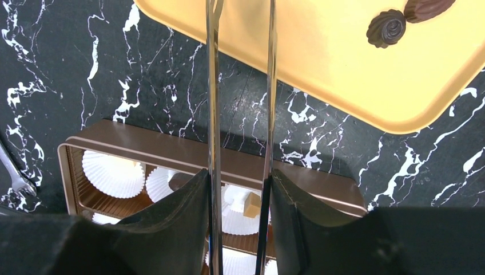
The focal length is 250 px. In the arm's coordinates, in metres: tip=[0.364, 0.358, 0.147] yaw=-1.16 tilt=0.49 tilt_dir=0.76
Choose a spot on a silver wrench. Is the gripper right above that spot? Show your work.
Silver wrench: pixel (20, 183)
Spot straight below the gripper: (260, 110)
Offset right in the image ≈ -0.346 m
Offset up in the image ≈ -0.125 m
Image right, in the arm's axes = (cos(yaw), sin(yaw)) = (cos(-1.16), sin(-1.16)) = (0.399, -0.917)
Image up, in the arm's axes = (-sin(yaw), cos(yaw)) = (0.917, 0.399)
Move = offset right × image right + offset up × image up = -0.346 × (0.399, -0.917) + (-0.125) × (0.917, 0.399) = (-0.253, 0.267) m
Goal = tip + move = (0.364, 0.358) + (-0.253, 0.267) = (0.111, 0.625) m
Distance to move = √((-0.253)² + 0.267²) = 0.368 m
Lined up (within 0.02 m)? 0.368 ≥ 0.02, so no
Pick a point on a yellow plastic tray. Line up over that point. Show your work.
Yellow plastic tray: pixel (394, 85)
Spot straight below the gripper: (260, 110)
Offset right in the image ≈ 0.125 m
Offset up in the image ≈ 0.032 m
Image right, in the arm's axes = (cos(yaw), sin(yaw)) = (cos(-1.16), sin(-1.16)) = (0.399, -0.917)
Image up, in the arm's axes = (-sin(yaw), cos(yaw)) = (0.917, 0.399)
Move = offset right × image right + offset up × image up = 0.125 × (0.399, -0.917) + 0.032 × (0.917, 0.399) = (0.079, -0.102) m
Goal = tip + move = (0.364, 0.358) + (0.079, -0.102) = (0.443, 0.256) m
Distance to move = √(0.079² + (-0.102)²) = 0.129 m
Lined up before the move (within 0.02 m)? 0.129 ≥ 0.02, so no
